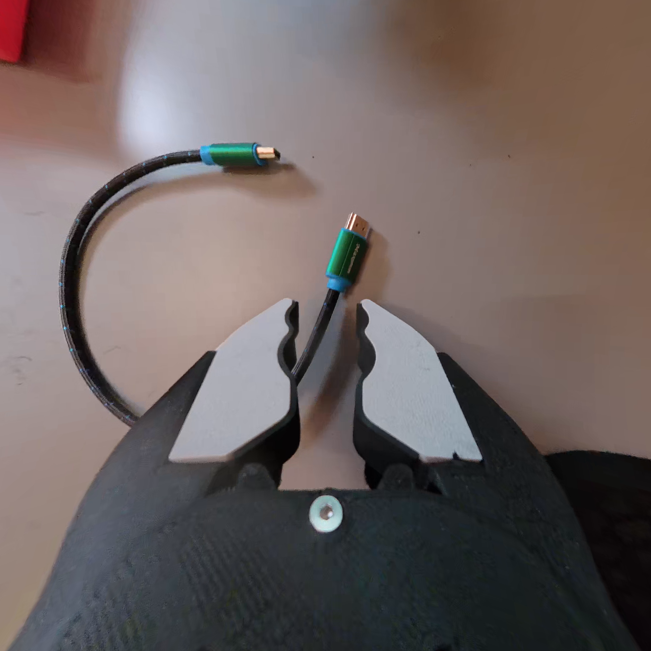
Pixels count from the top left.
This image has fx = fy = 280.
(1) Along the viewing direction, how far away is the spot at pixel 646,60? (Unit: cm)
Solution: 14.1 cm
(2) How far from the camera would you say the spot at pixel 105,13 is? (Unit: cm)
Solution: 16.8 cm
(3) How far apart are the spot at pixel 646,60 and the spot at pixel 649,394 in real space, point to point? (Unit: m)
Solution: 0.175 m
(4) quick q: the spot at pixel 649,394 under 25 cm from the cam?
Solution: yes
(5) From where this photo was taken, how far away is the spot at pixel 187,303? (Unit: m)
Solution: 0.175 m
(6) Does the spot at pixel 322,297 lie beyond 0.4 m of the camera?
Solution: no
